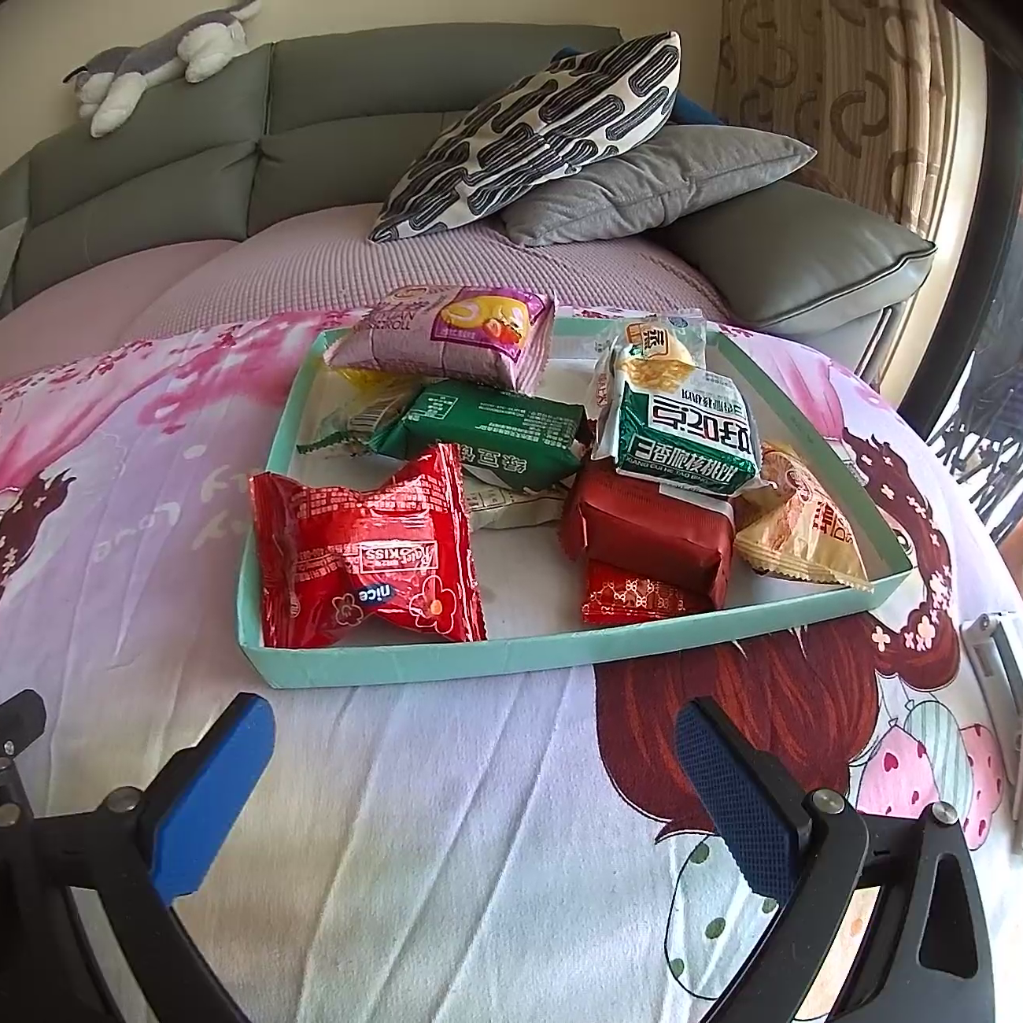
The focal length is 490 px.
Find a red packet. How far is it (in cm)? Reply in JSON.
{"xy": [341, 555], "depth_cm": 14.3}
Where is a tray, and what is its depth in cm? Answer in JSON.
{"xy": [529, 584], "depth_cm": 18.9}
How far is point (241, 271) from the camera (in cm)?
45.0
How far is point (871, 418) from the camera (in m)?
0.289
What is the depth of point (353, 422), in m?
0.204
